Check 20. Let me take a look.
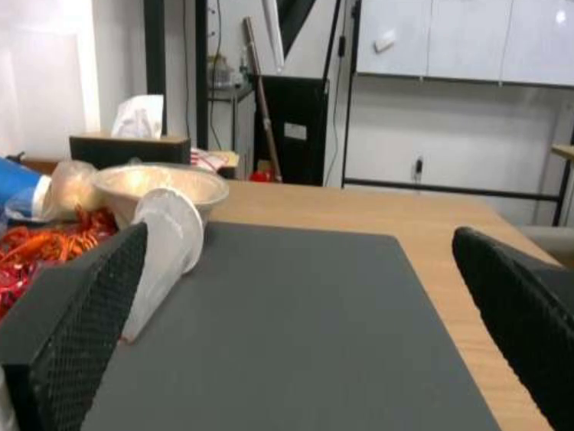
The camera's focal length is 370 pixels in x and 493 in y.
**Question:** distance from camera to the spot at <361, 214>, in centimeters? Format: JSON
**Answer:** {"estimate_cm": 69}

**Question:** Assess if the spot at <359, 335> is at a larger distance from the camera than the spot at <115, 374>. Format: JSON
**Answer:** {"estimate": true}

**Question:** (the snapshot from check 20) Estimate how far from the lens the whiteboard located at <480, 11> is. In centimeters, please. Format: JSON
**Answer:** {"estimate_cm": 238}

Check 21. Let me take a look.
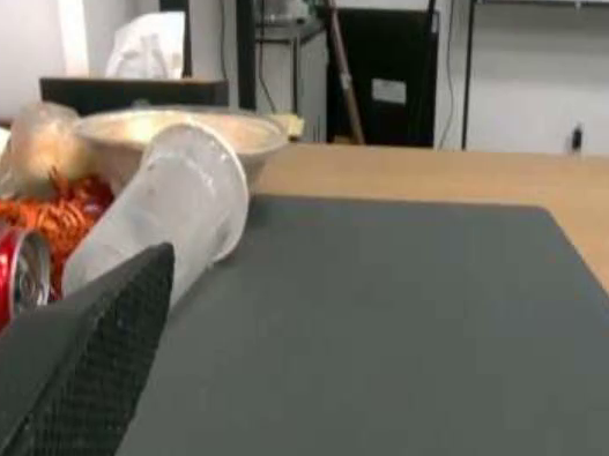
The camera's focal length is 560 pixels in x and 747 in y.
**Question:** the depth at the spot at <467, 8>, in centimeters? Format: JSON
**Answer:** {"estimate_cm": 269}

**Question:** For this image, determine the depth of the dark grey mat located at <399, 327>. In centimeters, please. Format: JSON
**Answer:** {"estimate_cm": 36}

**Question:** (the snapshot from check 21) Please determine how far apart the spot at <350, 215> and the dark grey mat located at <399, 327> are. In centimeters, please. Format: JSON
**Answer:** {"estimate_cm": 20}

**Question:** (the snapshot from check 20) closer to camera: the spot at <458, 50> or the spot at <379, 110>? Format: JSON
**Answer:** {"estimate": "spot at <458, 50>"}

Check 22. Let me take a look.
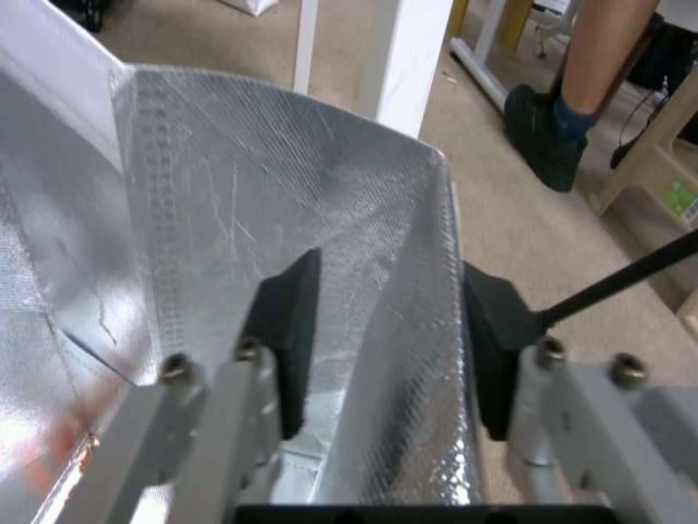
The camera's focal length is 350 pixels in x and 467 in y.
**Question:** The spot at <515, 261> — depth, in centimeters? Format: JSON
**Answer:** {"estimate_cm": 58}

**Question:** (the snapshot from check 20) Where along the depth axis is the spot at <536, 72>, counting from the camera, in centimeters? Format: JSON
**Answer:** {"estimate_cm": 246}

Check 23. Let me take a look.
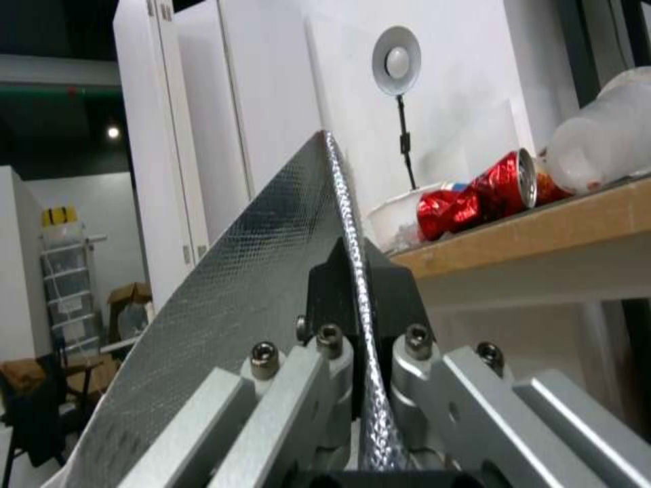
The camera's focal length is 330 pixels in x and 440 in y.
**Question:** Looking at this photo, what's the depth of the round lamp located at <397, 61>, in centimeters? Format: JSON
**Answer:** {"estimate_cm": 81}

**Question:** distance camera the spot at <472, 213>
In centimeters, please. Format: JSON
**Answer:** {"estimate_cm": 38}

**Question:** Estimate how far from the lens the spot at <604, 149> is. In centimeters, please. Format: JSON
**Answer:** {"estimate_cm": 29}

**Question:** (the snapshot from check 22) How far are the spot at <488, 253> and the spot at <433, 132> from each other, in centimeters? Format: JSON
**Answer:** {"estimate_cm": 33}

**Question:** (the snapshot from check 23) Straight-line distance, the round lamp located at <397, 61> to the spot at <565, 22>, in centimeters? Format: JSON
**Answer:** {"estimate_cm": 45}

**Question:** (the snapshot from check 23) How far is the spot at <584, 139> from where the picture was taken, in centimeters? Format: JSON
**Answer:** {"estimate_cm": 29}

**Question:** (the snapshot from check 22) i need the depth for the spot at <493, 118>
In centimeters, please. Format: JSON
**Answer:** {"estimate_cm": 100}

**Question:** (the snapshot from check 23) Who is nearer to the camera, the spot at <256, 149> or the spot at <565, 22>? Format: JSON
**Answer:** {"estimate": "spot at <565, 22>"}

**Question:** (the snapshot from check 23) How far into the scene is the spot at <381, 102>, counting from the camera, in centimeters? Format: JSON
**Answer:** {"estimate_cm": 127}

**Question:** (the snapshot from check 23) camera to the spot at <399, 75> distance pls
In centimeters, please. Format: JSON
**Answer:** {"estimate_cm": 82}

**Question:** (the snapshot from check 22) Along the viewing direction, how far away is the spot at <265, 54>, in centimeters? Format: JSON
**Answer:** {"estimate_cm": 88}

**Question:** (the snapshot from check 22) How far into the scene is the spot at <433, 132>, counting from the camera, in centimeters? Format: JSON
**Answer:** {"estimate_cm": 83}

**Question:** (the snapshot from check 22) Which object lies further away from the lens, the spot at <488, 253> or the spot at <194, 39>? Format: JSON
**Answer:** {"estimate": "spot at <194, 39>"}

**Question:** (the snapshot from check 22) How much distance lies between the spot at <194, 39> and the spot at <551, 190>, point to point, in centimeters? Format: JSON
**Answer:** {"estimate_cm": 87}

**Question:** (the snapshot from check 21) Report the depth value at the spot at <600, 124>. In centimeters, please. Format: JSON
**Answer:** {"estimate_cm": 278}

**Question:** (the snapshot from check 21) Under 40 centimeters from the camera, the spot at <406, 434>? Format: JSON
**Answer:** {"estimate": true}

